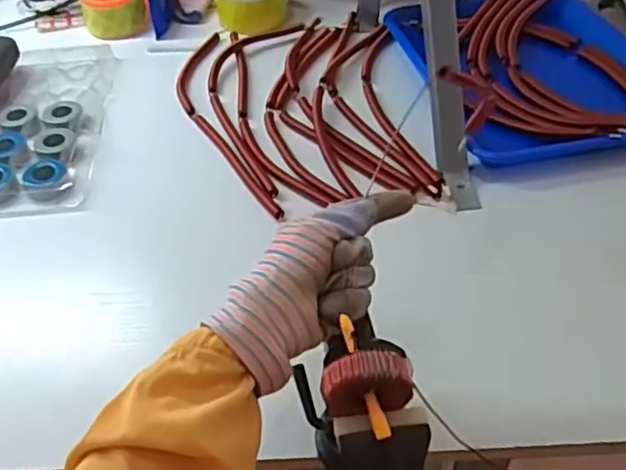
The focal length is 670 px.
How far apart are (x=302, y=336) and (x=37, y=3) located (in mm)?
772

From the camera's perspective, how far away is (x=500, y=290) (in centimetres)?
65.6

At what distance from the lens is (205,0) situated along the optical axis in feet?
3.078

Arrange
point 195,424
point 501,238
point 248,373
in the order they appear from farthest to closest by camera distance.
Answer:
point 501,238, point 248,373, point 195,424

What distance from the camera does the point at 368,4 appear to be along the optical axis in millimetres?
861

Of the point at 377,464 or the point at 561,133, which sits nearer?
the point at 377,464

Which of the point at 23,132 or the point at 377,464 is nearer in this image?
the point at 377,464

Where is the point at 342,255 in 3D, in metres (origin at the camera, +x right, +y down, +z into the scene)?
(0.017, 0.013, 0.417)

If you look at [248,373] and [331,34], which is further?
[331,34]

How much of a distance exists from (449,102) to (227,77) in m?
0.288

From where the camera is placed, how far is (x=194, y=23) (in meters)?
0.909

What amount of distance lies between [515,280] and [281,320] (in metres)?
0.330

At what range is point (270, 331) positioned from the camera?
0.391m

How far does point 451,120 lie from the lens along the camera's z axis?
25.34 inches

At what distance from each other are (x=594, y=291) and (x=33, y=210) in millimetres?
537

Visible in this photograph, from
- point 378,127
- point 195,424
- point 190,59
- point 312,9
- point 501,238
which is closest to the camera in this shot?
point 195,424

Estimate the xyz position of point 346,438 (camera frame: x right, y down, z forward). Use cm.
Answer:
(1.9, 11.4, 37.6)

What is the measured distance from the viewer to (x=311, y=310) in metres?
0.407

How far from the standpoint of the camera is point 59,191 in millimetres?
652

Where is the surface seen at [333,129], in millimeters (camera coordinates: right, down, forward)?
(21, -112, 720)

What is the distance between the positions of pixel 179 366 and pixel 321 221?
4.99 inches

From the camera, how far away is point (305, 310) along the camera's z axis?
1.330 feet

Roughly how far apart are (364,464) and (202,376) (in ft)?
0.334
